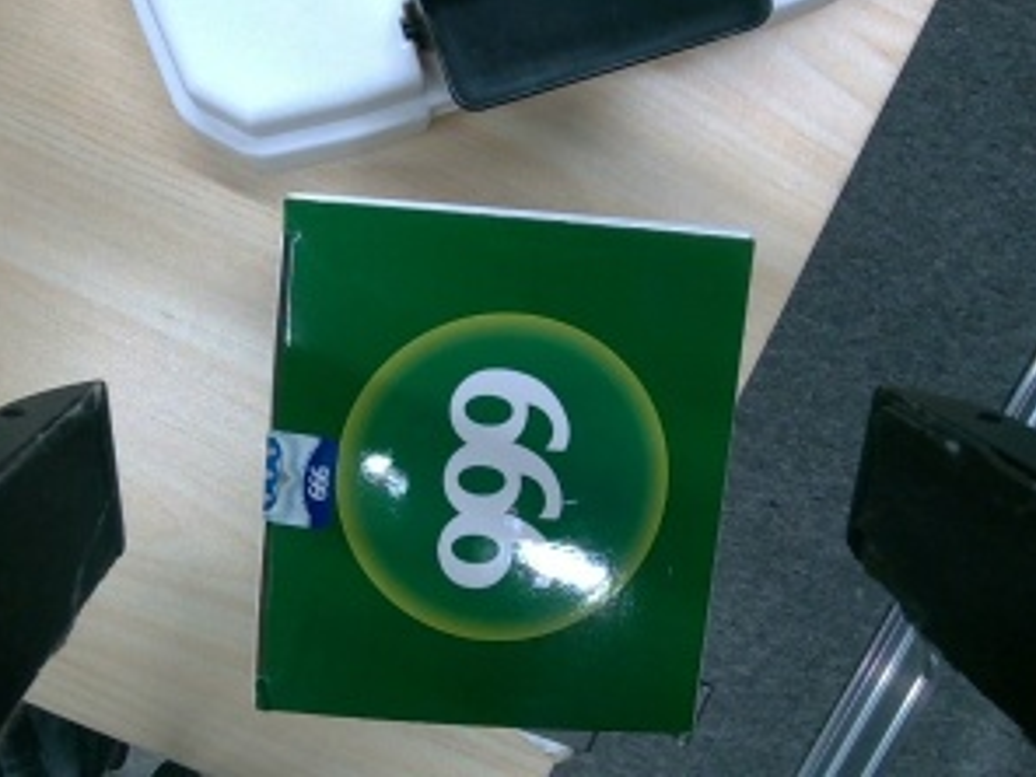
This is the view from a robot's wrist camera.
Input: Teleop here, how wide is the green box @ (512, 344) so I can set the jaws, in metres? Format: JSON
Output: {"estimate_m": 0.073}
